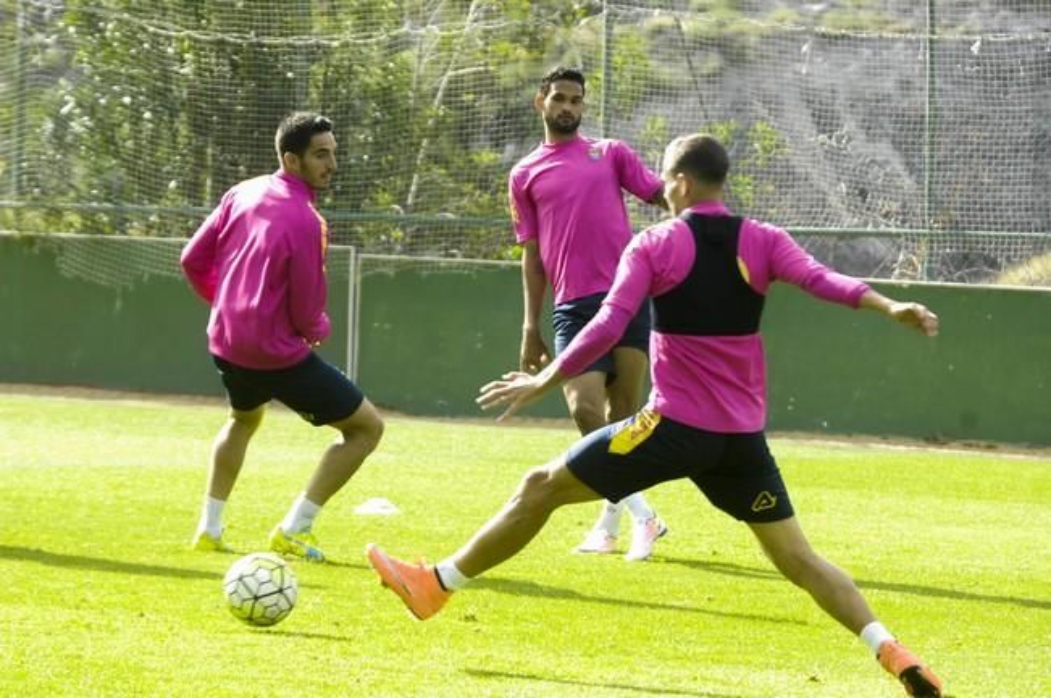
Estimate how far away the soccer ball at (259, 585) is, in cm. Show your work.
Endpoints: (222, 589), (298, 589)
Real size ≈ 28.3 cm
Size in pixels = 298 - 222 = 76 px
Focal length ≈ 4190 px
Distance from the camera = focal length * real size / size in pixels = 4190 * 28.3 / 76 = 1560.2 cm
